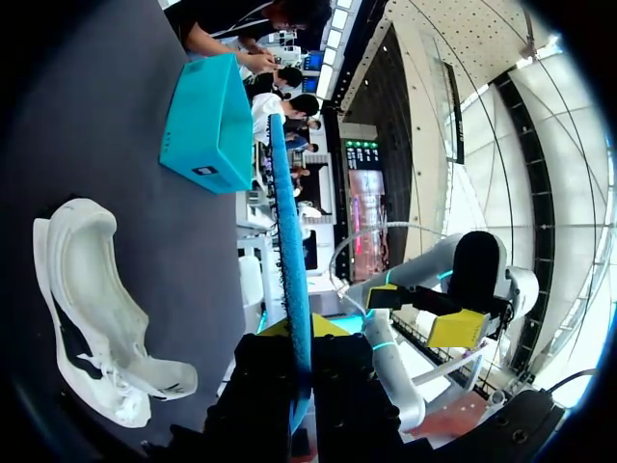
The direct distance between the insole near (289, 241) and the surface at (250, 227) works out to 3138 millimeters.
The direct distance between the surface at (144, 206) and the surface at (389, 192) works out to 7451 millimeters.
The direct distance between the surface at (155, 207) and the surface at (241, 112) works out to 497 millimeters.
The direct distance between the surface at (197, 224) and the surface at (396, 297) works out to 534 millimeters.
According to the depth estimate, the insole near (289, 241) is 62 millimeters from the camera.
